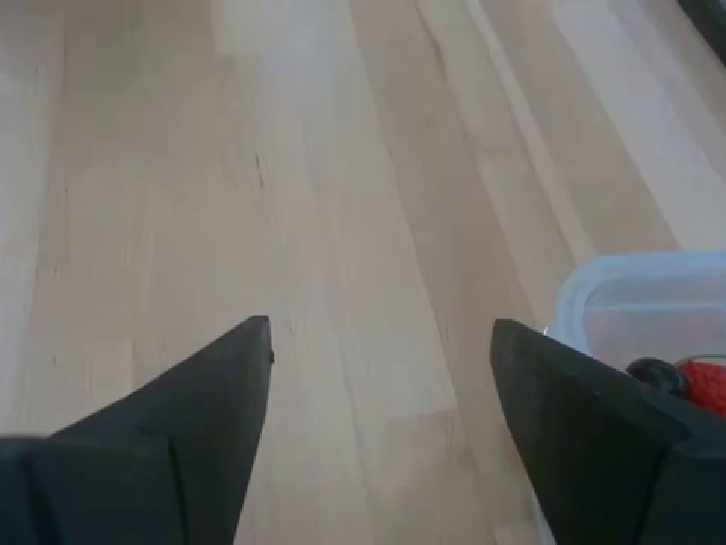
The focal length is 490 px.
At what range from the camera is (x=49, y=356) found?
0.206 metres

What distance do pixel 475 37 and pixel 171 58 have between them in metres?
0.196

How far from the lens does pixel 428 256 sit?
0.246 meters

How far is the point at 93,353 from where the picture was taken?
20.8 cm

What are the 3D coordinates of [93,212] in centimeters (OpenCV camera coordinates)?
(-13.7, -3.0, 24.0)

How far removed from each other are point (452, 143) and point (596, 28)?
15.4cm

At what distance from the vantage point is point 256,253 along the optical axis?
238mm

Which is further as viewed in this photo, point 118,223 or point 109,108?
point 109,108

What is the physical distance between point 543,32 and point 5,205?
13.46 inches

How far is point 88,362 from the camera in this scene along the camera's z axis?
0.206m

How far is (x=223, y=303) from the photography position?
22.5 centimetres

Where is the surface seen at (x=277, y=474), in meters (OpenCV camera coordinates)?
(-0.034, 0.080, 0.193)

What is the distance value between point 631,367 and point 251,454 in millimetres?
186

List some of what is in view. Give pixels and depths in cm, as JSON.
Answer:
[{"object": "box", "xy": [701, 326], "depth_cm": 24.1}]

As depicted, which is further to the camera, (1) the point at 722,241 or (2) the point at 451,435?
(1) the point at 722,241

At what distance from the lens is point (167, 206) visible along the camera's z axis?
0.246 metres

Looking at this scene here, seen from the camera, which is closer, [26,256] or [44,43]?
[26,256]

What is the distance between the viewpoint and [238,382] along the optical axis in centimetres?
8.0
